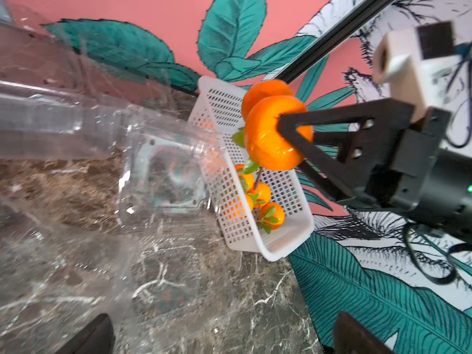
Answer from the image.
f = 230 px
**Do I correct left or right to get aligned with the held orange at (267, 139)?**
right

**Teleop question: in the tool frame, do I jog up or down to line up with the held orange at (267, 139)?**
up

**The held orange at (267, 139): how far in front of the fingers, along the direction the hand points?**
124 mm

